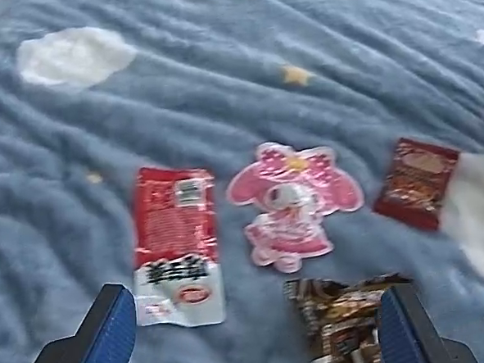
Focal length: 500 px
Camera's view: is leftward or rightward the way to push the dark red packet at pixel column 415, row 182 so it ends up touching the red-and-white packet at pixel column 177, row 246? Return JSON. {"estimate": "leftward"}
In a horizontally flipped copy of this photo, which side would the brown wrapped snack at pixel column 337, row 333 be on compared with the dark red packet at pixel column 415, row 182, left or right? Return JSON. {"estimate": "right"}
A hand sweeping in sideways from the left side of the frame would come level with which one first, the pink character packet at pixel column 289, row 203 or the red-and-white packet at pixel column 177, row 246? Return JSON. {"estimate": "the red-and-white packet"}
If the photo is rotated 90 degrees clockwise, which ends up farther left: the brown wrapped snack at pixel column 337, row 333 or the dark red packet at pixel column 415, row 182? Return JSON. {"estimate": "the brown wrapped snack"}
